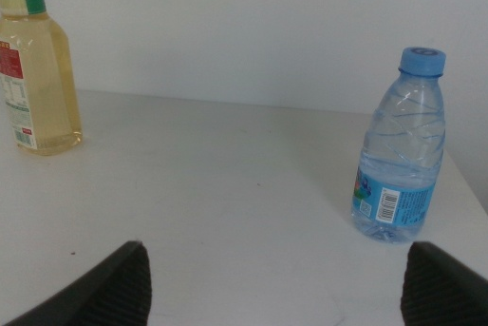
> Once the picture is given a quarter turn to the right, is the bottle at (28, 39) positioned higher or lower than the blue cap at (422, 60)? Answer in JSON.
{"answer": "higher"}
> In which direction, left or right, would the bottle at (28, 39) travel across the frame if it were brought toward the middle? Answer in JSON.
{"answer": "right"}
